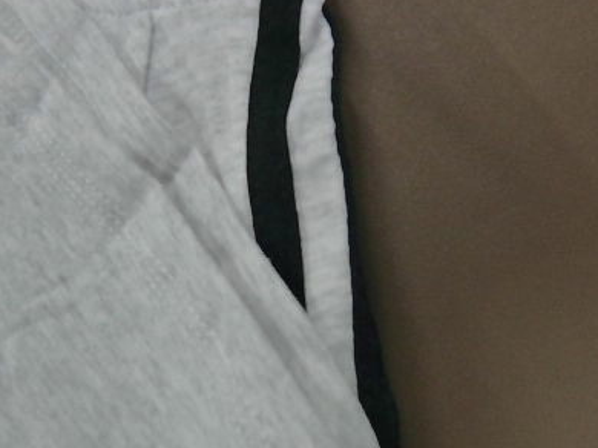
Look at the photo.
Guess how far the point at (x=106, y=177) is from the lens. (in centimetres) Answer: 19.3 centimetres
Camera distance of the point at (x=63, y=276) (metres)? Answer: 0.196 metres
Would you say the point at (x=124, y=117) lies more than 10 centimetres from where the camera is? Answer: yes
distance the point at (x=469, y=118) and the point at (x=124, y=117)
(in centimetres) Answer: 9.2 centimetres
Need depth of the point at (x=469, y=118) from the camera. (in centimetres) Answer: 18.7 centimetres
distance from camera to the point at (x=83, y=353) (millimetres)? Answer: 193 millimetres
